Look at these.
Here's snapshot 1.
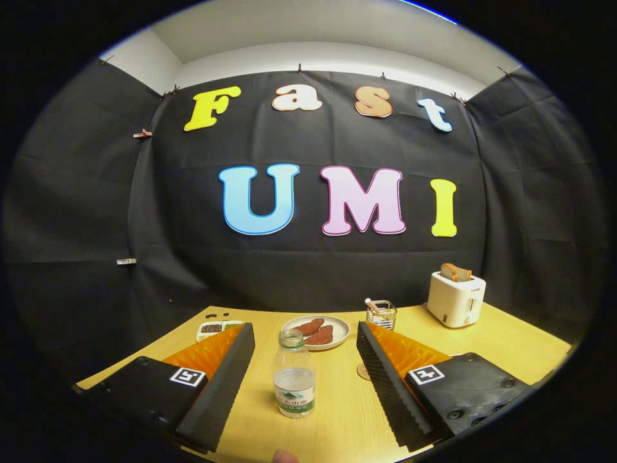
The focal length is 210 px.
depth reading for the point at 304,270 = 30.0in
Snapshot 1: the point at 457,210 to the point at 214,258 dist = 43.4in
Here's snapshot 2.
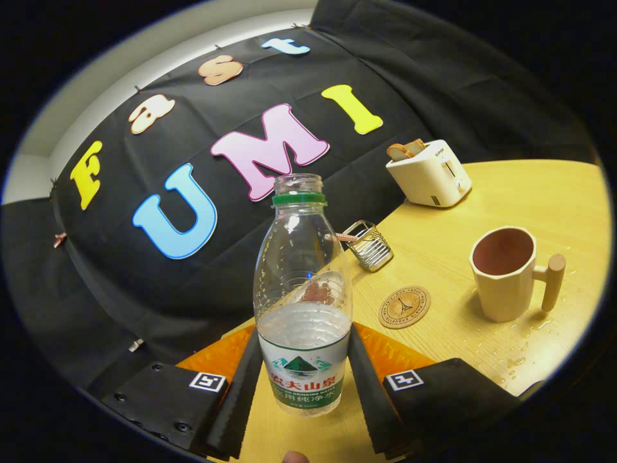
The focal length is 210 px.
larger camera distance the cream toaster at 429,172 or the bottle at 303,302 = the cream toaster
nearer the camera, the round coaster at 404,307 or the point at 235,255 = the round coaster at 404,307
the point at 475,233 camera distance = 12.8in
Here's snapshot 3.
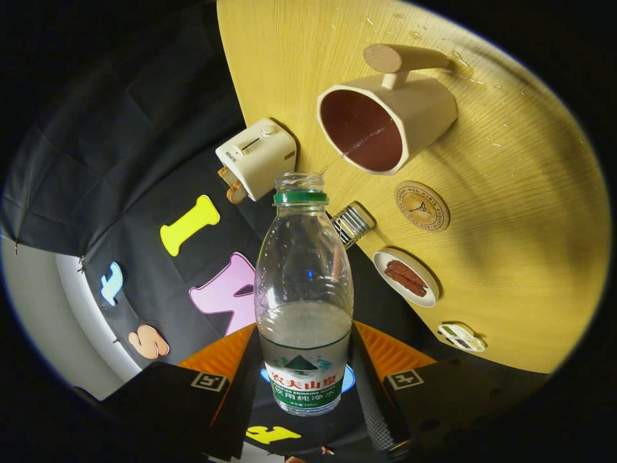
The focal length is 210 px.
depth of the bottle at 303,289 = 4.0in
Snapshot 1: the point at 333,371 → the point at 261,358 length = 6.5in
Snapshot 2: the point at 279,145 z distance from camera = 26.2in
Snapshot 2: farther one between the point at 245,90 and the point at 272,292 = the point at 245,90
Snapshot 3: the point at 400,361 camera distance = 3.1in
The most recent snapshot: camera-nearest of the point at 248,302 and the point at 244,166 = the point at 244,166
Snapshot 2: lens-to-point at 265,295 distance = 4.2in
